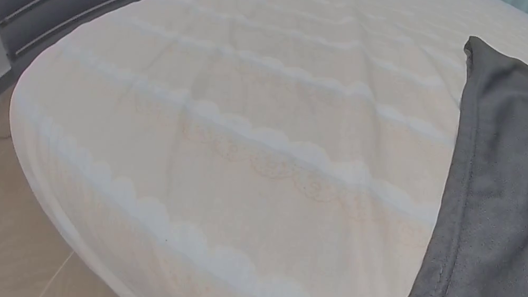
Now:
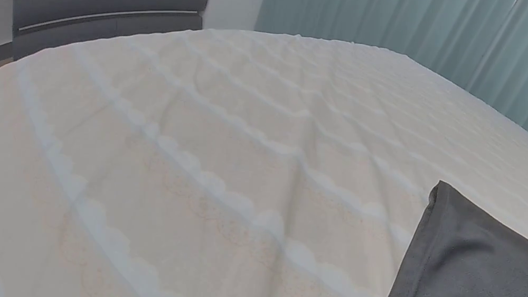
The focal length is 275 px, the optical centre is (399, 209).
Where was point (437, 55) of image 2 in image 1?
out of view
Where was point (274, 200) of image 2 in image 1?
[356, 79]
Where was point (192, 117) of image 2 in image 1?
[256, 35]
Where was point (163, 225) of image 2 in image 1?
[273, 104]
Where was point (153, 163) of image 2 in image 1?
[242, 68]
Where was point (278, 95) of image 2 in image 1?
[318, 11]
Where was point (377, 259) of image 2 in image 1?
[450, 113]
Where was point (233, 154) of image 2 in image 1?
[306, 53]
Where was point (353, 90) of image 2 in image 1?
out of view
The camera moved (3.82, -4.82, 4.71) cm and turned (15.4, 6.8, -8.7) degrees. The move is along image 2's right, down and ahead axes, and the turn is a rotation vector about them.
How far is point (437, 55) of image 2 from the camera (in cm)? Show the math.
Same point in image 1: out of view, so can't triangulate
Depth: about 145.3 cm
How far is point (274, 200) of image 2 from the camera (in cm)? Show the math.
Same point in image 1: (356, 79)
Lens distortion: too large to triangulate
Depth: about 18.5 cm
